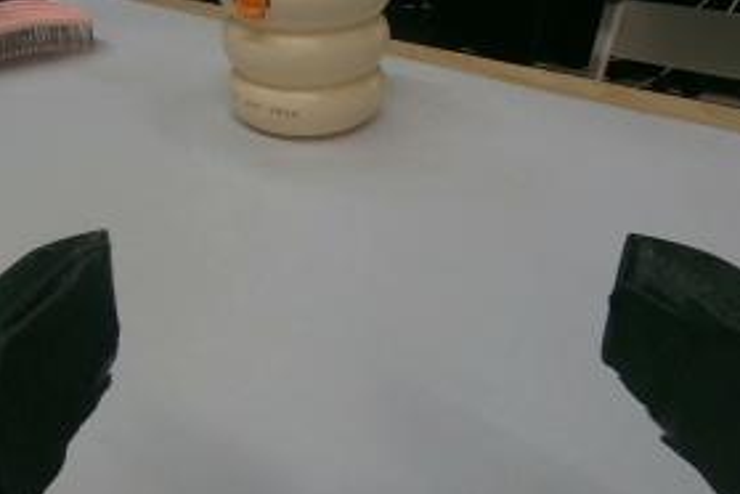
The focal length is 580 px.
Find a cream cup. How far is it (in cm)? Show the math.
Location: (306, 38)
Edge pixels: (224, 38), (388, 38)
Span in pixels = 388 - 224 = 164 px
Real span ~ 9.5 cm
Depth = focal length * real span / span in pixels = 580 * 9.5 / 164 = 33.6 cm
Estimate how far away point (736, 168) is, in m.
0.316
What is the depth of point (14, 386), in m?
0.064
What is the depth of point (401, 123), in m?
0.369
